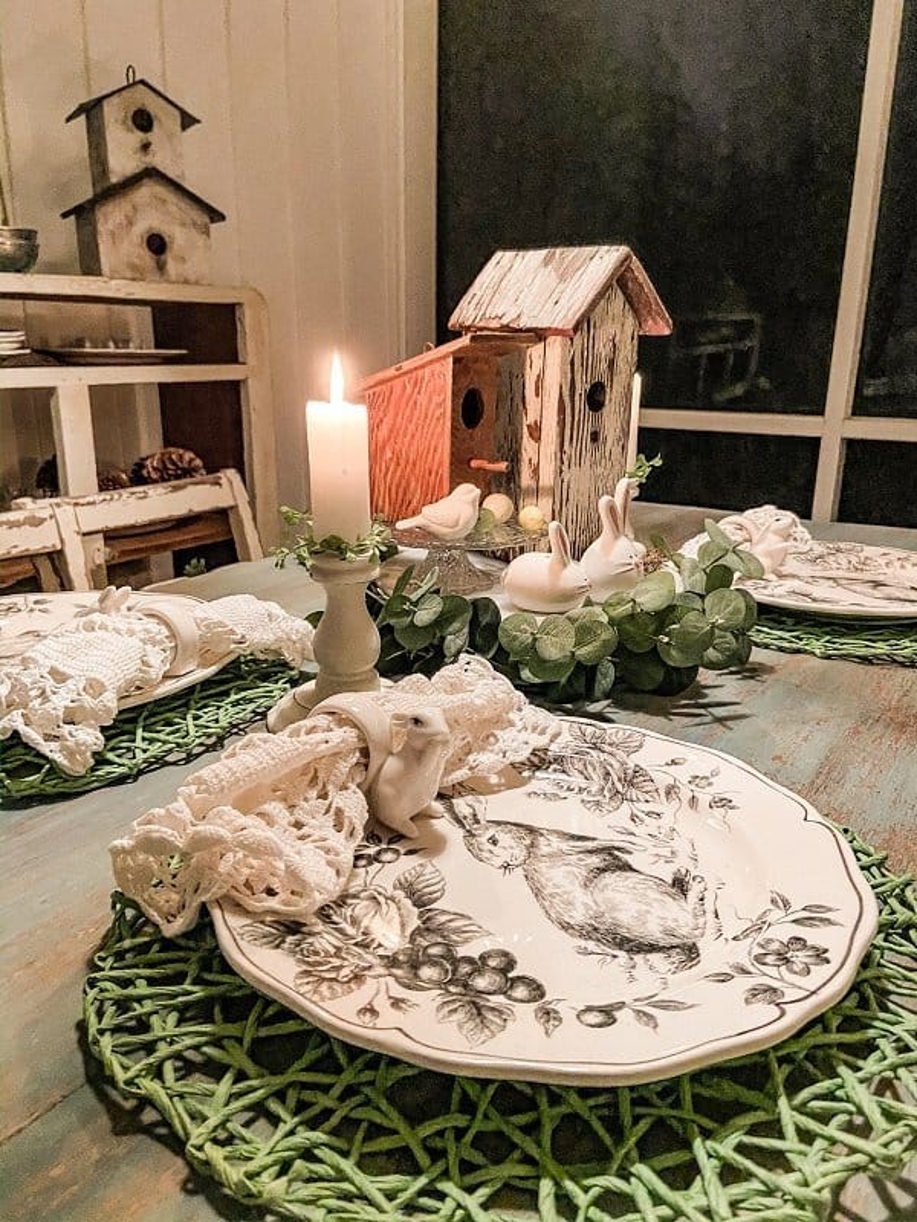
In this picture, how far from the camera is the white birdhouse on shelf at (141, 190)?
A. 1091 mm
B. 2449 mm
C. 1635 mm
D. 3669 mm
C
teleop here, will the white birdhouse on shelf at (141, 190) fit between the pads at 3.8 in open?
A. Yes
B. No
B
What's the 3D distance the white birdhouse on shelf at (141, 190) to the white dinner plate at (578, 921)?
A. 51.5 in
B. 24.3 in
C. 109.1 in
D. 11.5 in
A
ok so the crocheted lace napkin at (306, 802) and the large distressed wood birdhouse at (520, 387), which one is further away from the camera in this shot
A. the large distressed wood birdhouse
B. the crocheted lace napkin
A
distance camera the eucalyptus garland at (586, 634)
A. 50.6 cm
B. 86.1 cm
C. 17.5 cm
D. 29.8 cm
B
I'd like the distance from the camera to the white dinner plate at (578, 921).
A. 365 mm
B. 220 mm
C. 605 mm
C
